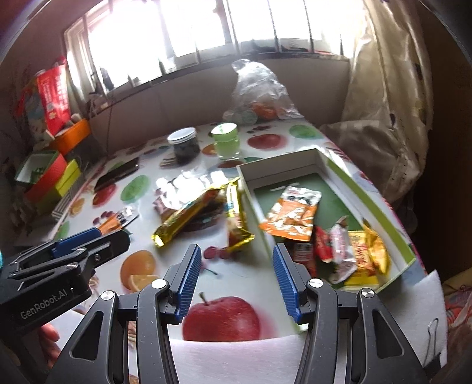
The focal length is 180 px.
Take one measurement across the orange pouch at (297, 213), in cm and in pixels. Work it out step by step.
Physical size: about 5.5 cm
Edges: (271, 207), (314, 217)
Apparent size = sqrt((314 - 271)^2 + (217 - 207)^2) = 44 px
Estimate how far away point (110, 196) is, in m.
0.375
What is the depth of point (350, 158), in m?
0.519
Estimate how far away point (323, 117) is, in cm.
60.9
